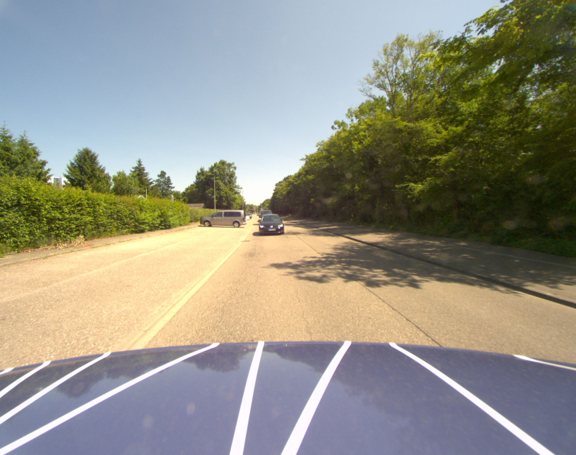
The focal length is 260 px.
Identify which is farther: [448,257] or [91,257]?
[448,257]

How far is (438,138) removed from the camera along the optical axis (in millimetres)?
17942

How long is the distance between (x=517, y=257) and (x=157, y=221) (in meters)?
19.8

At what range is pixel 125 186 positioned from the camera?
16.9m

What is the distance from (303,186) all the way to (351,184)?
2081 cm

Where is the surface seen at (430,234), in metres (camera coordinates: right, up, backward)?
(7.85, -0.34, -15.30)

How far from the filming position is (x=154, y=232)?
18.0 m

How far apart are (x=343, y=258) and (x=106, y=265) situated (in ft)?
25.3

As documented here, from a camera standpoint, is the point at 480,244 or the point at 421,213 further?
the point at 421,213

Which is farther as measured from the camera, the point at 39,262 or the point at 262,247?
the point at 262,247

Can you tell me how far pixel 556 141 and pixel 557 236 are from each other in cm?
371

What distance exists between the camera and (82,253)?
29.4 feet

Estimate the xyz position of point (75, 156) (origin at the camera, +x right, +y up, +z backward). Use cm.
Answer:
(-3622, 1199, -3938)

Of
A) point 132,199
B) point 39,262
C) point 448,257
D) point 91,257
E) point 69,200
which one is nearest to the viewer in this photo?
point 39,262

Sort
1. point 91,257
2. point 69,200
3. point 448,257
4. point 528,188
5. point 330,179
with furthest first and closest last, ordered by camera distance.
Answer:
point 330,179 > point 528,188 > point 69,200 > point 448,257 > point 91,257

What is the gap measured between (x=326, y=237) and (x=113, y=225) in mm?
12601

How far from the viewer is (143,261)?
8.38m

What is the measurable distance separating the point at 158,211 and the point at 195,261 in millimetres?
12695

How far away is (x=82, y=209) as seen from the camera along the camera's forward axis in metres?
10.8

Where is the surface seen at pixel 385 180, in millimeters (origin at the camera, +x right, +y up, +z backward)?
(8396, 4228, -23419)

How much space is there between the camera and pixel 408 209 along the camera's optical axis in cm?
2222

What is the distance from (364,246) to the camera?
12.9 meters

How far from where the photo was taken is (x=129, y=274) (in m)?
6.48
